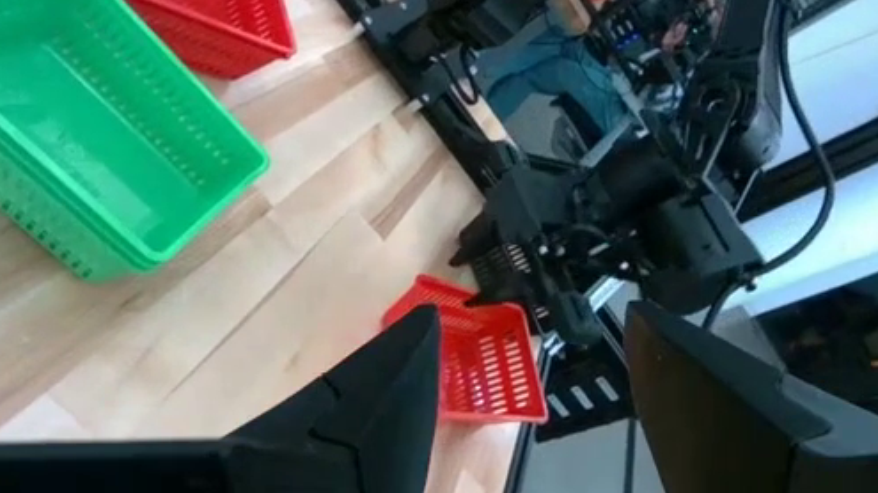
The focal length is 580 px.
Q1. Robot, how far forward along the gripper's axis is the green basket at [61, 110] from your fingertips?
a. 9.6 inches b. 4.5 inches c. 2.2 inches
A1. a. 9.6 inches

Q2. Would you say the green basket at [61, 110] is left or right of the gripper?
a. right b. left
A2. b. left

